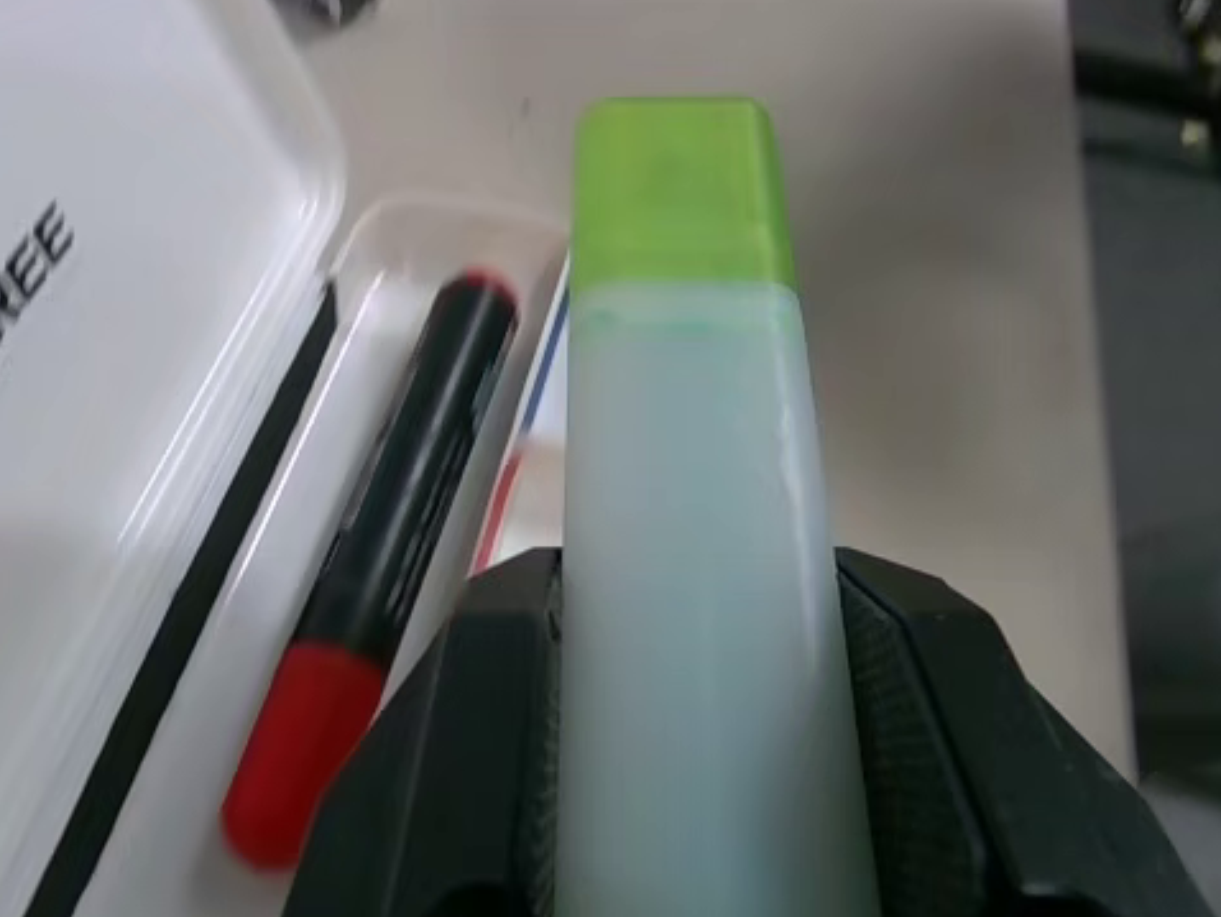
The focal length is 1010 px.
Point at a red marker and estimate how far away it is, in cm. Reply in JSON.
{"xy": [384, 532], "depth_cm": 18.7}
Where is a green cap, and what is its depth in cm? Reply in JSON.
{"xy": [683, 195], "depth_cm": 11.3}
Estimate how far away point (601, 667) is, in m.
0.082
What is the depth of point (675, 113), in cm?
12.0
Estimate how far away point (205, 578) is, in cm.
18.3
